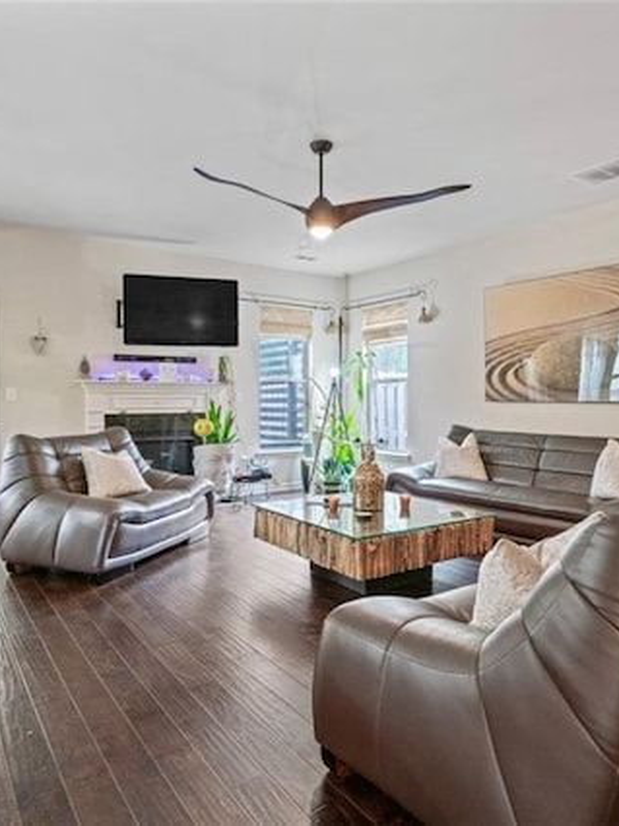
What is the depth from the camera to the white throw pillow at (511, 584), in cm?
160.0
